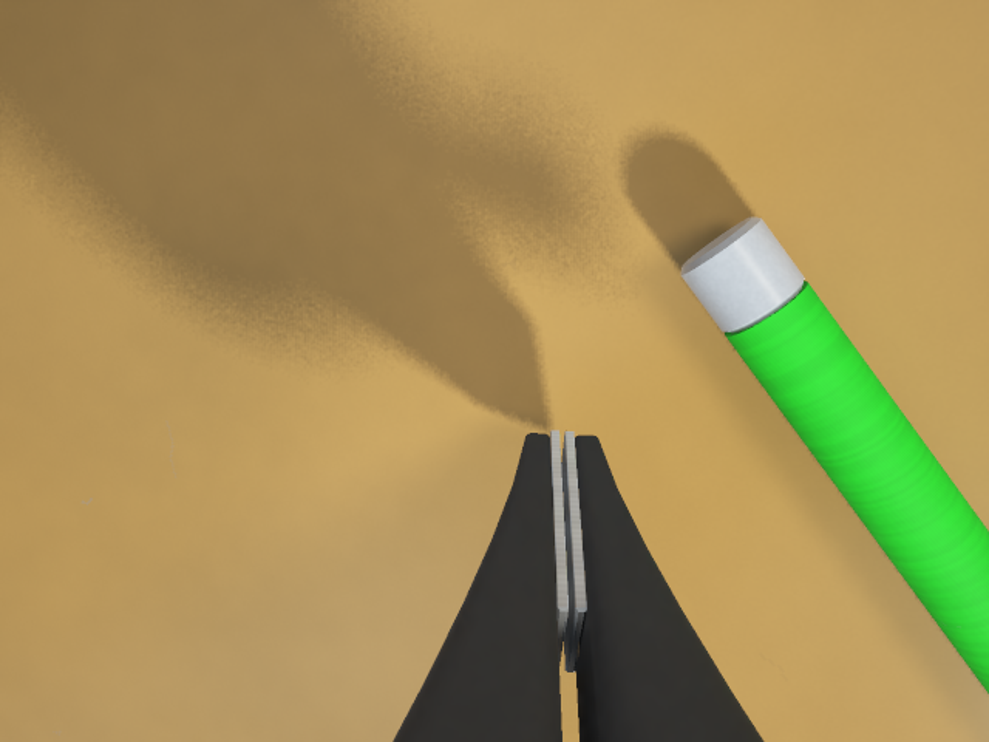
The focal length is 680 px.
lateral offset of the marker from the gripper fingers? Don't use digits.
Answer:
right four centimetres
side-to-side offset of the spot at 671,235 from fingertips
Don't use digits.
Answer:
right two centimetres
Please tell me the depth of the marker as seen from the camera. Don't use digits.
Answer:
ten centimetres
how far forward must the claw go to be level with the spot at 671,235
Don't use digits.
Answer:
two centimetres
Work out how far the gripper fingertips are from the spot at 943,302. Don't use digits.
Answer:
seven centimetres
aligned with the spot at 472,296 within 1.2 centimetres?
Answer:
no
